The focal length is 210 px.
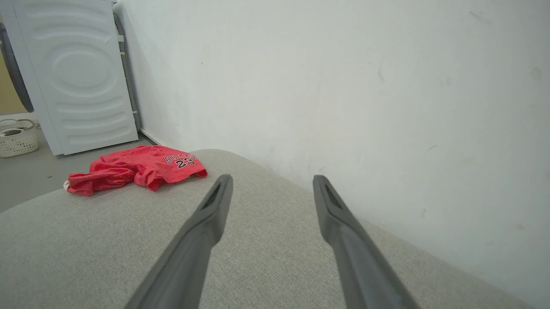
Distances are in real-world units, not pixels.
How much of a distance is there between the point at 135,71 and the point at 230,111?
97.1 centimetres

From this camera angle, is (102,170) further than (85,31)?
No

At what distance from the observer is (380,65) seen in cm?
37.5

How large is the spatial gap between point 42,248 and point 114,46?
4.341 feet

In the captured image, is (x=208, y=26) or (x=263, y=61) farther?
(x=208, y=26)

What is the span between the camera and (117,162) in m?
0.415

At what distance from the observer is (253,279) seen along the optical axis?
233 millimetres

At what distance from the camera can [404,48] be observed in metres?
0.341

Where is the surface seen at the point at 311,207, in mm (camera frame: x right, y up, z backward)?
(67, -97, -381)

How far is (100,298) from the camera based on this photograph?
0.206 m

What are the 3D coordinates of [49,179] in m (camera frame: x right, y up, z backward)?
(-1.133, -0.131, -1.032)

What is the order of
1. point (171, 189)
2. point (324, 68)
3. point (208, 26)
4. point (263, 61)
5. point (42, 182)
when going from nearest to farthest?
point (171, 189) → point (324, 68) → point (263, 61) → point (208, 26) → point (42, 182)

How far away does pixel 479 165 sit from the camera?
315 mm

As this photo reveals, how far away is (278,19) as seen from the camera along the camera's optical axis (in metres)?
0.496

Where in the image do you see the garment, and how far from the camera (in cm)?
(137, 169), 40.8 cm

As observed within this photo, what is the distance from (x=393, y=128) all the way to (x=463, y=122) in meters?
0.101

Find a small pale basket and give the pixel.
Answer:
(17,139)

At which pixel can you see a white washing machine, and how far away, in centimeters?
(77, 77), 111.8 centimeters

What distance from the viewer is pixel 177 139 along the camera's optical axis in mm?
1132

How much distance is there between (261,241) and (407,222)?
12.34 inches
